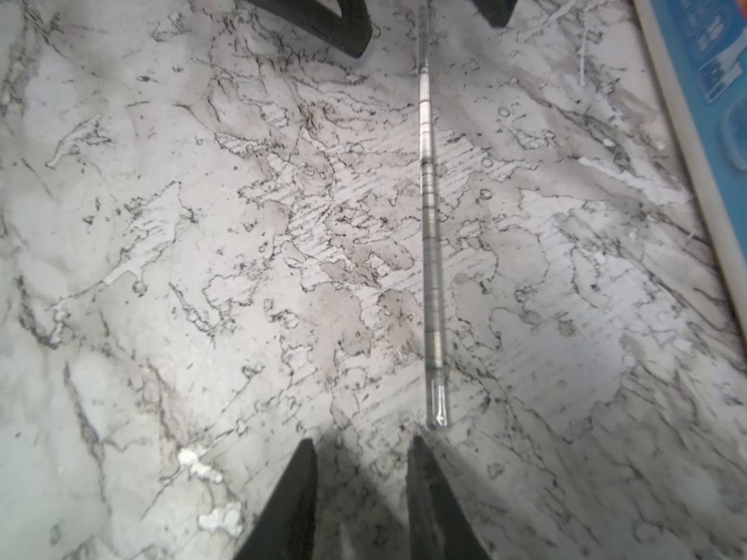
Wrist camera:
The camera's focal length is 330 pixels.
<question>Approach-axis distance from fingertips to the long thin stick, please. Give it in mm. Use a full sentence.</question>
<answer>The gripper's remaining advance to be level with the long thin stick is 45 millimetres.</answer>
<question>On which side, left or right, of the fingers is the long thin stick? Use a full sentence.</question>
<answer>Relative to the gripper, the long thin stick is on the right.</answer>
